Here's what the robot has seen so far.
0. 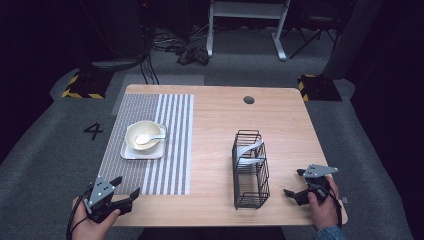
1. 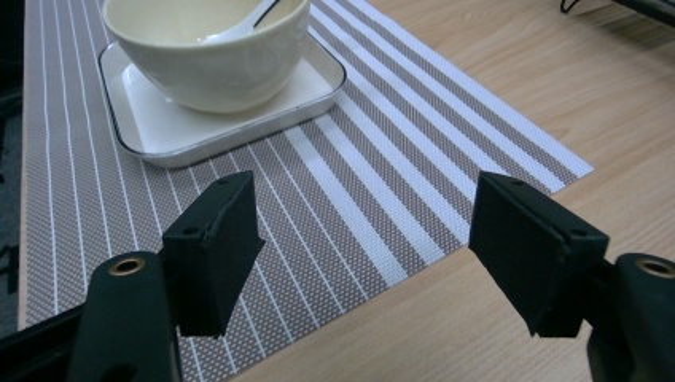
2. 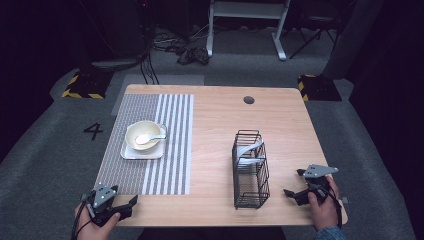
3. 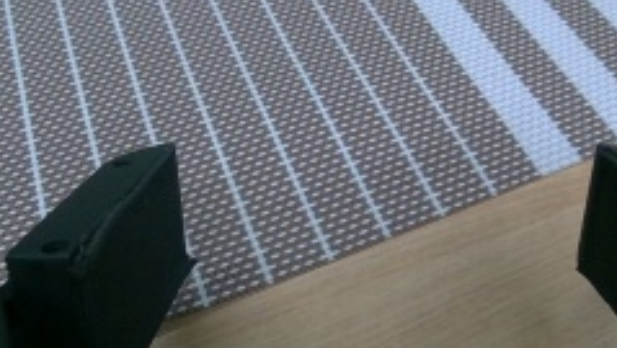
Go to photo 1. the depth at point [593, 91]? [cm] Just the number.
25.4
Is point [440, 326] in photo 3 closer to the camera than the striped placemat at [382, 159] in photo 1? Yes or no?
Yes.
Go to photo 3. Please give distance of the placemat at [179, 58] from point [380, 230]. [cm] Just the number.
6.7
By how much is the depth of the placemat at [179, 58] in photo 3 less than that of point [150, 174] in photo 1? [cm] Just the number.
6.7
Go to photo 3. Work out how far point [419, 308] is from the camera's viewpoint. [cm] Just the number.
10.6
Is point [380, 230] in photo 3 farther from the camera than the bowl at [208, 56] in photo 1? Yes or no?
No.
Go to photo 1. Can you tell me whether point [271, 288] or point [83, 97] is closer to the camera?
point [271, 288]
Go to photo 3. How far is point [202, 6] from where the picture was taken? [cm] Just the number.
15.1
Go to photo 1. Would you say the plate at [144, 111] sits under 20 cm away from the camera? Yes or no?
No.
